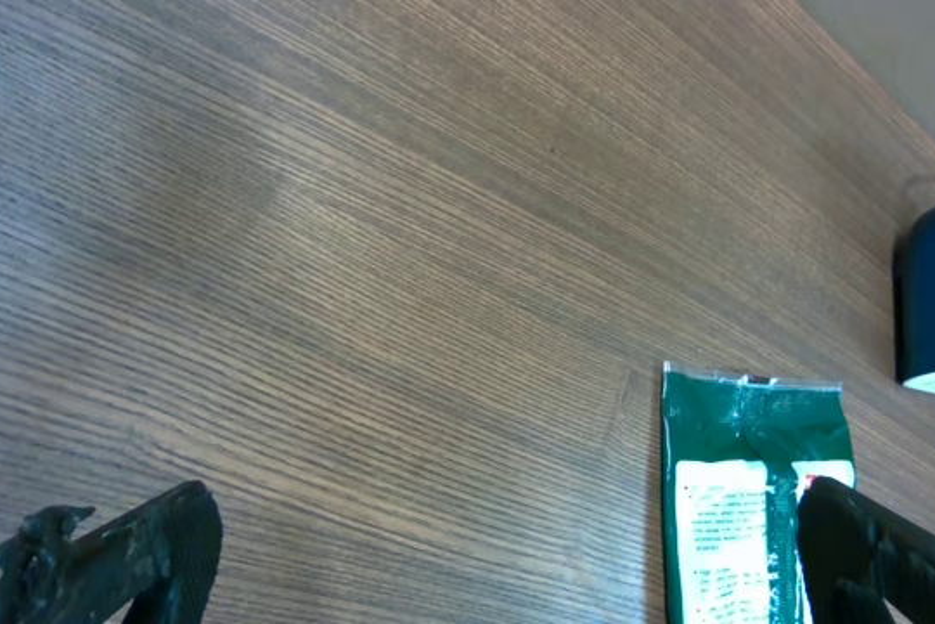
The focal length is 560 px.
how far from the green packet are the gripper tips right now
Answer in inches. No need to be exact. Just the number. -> 9
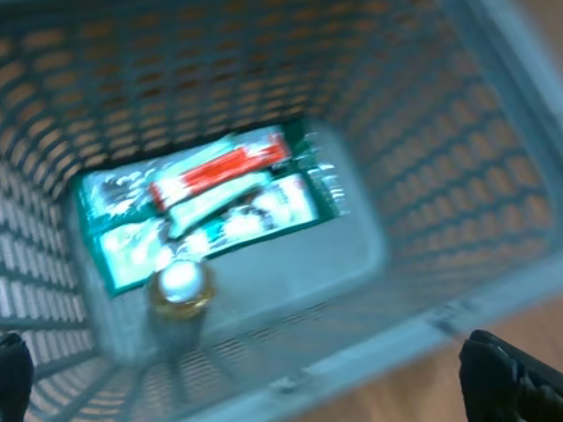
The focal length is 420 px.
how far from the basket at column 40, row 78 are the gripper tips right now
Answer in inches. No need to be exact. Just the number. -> 12
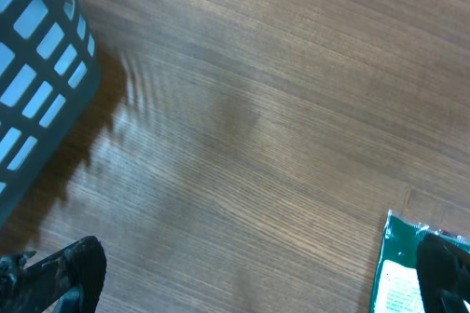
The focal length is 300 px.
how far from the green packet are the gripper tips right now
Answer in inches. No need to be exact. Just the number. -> 9
